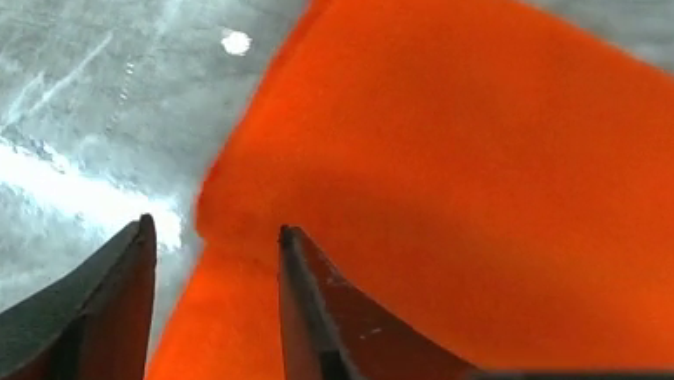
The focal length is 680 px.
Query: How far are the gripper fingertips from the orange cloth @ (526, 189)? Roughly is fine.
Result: 9 cm
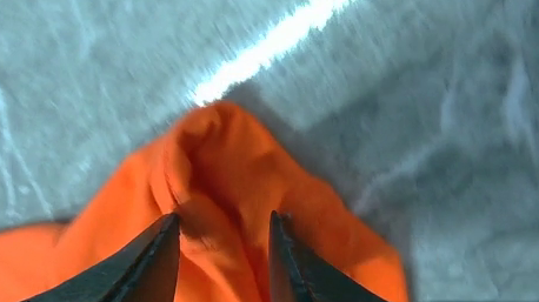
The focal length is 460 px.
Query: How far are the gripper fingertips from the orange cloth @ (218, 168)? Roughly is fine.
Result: 2 cm
